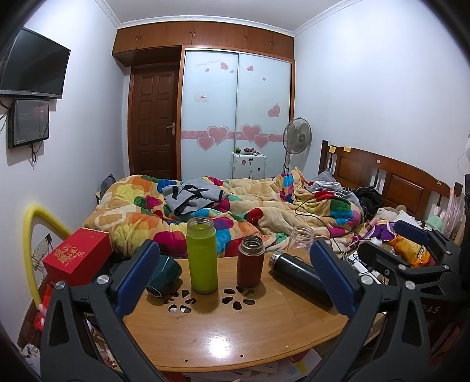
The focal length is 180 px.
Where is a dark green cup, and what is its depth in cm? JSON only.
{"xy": [164, 275], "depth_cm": 35.5}
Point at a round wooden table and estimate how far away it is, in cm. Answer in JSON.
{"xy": [235, 332], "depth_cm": 27.4}
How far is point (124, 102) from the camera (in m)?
2.283
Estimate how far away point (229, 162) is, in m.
2.423
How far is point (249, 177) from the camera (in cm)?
203.4
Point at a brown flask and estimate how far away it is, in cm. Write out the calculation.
Location: (250, 261)
Edges: (237, 260), (263, 262)
Apparent span = √((263 - 237)² + (262 - 260)²) = 26 px
Actual span ≈ 5.8 cm
Depth = focal length · actual span / apparent span = 180 · 5.8 / 26 = 40.2 cm
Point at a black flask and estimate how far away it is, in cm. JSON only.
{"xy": [300, 278], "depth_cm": 37.6}
